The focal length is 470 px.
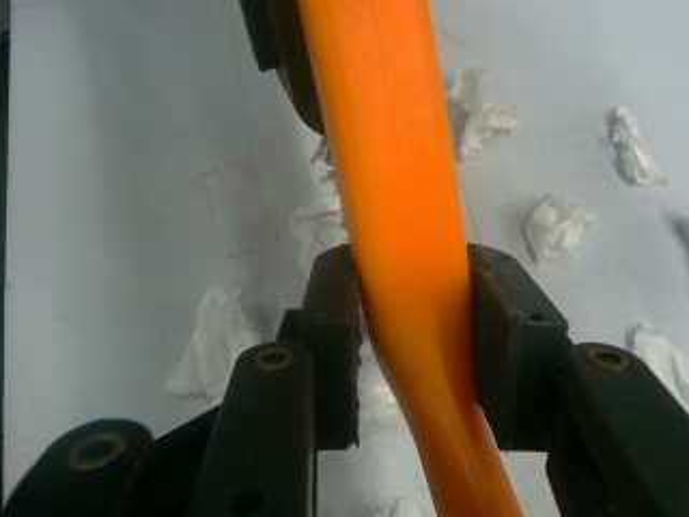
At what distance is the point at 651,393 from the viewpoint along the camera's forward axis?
0.197 feet

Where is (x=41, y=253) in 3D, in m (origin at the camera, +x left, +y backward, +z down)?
(0.128, -0.205, -0.002)

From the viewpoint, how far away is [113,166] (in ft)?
0.713

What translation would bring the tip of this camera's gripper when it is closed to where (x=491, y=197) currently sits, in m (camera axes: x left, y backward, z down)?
(-0.053, -0.100, -0.035)

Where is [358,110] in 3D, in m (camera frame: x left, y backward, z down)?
(-0.003, -0.082, -0.026)

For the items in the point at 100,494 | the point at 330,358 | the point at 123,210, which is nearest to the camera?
the point at 100,494

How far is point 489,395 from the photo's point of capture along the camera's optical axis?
8.3 cm

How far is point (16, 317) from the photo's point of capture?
19.7 cm

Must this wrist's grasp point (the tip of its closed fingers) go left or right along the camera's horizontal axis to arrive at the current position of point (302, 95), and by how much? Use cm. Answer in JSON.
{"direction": "left", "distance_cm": 2.4}

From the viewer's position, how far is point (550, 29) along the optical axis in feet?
0.796

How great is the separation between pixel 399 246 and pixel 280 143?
0.149 m

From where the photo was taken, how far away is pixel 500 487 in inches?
3.54

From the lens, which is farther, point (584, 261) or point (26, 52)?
point (26, 52)

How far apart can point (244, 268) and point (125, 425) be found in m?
0.142

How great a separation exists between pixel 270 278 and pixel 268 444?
148 millimetres

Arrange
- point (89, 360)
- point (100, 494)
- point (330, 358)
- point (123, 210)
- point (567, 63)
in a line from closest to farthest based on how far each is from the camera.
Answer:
1. point (100, 494)
2. point (330, 358)
3. point (89, 360)
4. point (123, 210)
5. point (567, 63)

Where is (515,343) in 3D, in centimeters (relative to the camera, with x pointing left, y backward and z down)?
(-2.7, -7.2, 1.3)

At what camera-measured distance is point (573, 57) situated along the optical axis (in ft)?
0.778

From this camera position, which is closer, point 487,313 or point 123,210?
point 487,313

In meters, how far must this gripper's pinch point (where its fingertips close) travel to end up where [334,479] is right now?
0.102

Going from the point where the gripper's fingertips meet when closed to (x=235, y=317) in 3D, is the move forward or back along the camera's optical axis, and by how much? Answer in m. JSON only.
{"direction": "forward", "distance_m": 0.084}

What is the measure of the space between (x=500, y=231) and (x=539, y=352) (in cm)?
14.3

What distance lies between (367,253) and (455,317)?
21 millimetres

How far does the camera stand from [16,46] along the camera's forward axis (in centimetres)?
23.7

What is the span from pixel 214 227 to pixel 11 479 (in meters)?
0.119

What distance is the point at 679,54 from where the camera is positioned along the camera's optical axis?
0.779 feet
